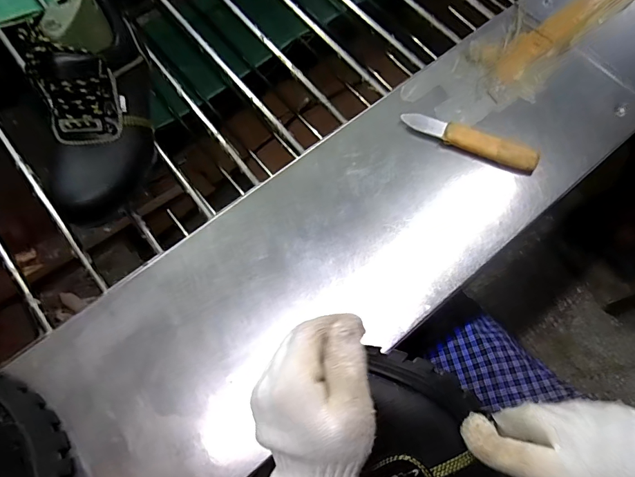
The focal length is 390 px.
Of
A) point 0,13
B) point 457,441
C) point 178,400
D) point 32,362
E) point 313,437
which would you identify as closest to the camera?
point 313,437

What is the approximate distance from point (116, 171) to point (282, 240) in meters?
0.20

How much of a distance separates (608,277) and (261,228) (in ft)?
3.62

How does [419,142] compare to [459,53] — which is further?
[459,53]

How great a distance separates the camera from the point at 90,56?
0.47 m

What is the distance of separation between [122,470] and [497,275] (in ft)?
3.38

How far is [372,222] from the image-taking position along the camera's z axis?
43.5 cm

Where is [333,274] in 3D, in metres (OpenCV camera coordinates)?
(0.018, 0.039, 0.418)

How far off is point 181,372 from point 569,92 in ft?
1.81

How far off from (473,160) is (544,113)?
0.385 feet

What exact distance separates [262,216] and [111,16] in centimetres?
31.1

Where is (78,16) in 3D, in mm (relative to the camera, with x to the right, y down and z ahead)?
(-252, -234, 480)

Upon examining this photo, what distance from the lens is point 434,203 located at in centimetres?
43.4

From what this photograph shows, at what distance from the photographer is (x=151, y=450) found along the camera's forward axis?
364 millimetres

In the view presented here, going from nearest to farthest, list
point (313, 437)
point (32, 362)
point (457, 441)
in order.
1. point (313, 437)
2. point (457, 441)
3. point (32, 362)

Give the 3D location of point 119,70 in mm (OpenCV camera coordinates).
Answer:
(-231, -197, 522)

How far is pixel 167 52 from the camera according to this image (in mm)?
1070

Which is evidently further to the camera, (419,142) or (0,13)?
(0,13)

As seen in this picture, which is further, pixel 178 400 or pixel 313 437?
pixel 178 400

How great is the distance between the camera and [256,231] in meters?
0.44

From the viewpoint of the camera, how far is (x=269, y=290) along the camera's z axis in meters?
0.42

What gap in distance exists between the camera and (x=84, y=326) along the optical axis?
42.7 centimetres

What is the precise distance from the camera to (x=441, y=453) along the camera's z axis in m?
0.27
